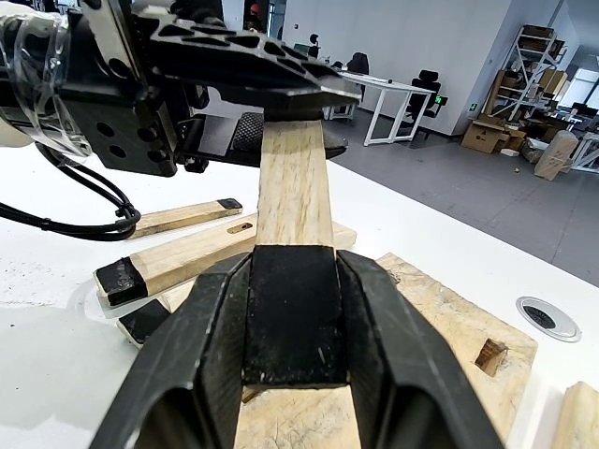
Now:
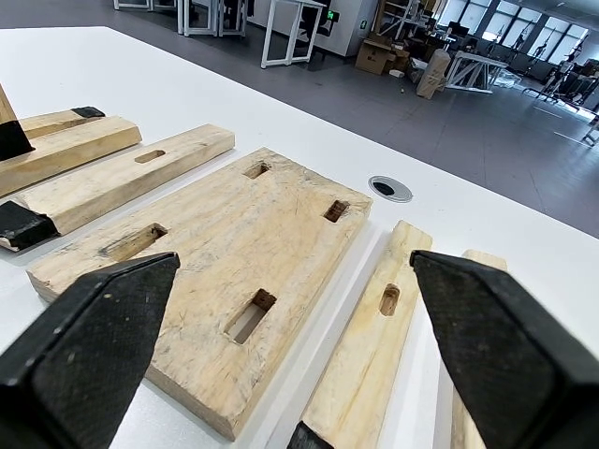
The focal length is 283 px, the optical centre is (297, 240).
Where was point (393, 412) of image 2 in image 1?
out of view
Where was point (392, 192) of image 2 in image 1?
[552, 324]
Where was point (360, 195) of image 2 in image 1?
[519, 333]
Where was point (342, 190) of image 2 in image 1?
[493, 323]
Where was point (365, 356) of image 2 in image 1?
out of view
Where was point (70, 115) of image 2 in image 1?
[215, 206]
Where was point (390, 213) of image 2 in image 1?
[554, 357]
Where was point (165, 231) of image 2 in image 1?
hidden
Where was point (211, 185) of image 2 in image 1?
hidden
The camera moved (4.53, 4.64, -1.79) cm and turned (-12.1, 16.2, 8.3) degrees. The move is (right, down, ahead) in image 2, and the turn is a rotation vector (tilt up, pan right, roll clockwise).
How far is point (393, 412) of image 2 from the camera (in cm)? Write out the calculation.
Match in image 1: out of view, so can't triangulate
Depth by eye ~ 16.8 cm
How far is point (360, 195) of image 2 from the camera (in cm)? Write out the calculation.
Match in image 1: (519, 333)
Lens distortion: small
With the camera's turn undone = (519, 333) rotated by (12.1, -16.2, -8.3) degrees = (411, 240)
Disparity in x = 411 - 360 = 51 px
Pixels from centre = 411 - 297 = 114 px
Depth = (focal length * move right - pixels from centre * move ahead) / disparity = (283 * 4.53 - 114 * (-1.79)) / 51 = (1281.99 - (-204.06)) / 51 = 1486.05 / 51 = 29.1 cm
